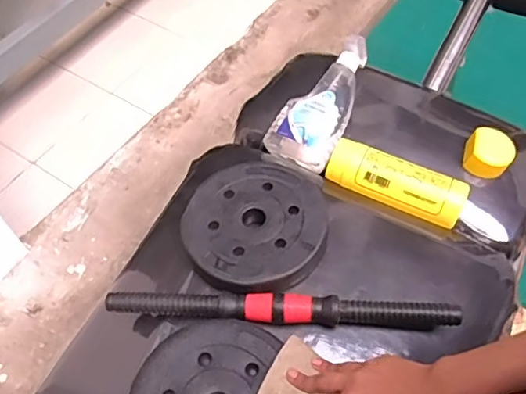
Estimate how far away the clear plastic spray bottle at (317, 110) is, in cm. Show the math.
Edge pixels: (358, 35), (290, 160)
Actual size ≈ 20.8 cm
Size in the image = √((358 - 290)² + (160 - 35)²) = 142 px
Focal length ≈ 550 px
Depth = focal length · actual size / size in the image = 550 · 20.8 / 142 = 80.6 cm
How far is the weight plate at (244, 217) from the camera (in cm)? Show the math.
Edge pixels: (179, 225), (327, 225)
Actual size ≈ 18.2 cm
Size in the image = 327 - 179 = 148 px
Depth = focal length · actual size / size in the image = 550 · 18.2 / 148 = 67.6 cm
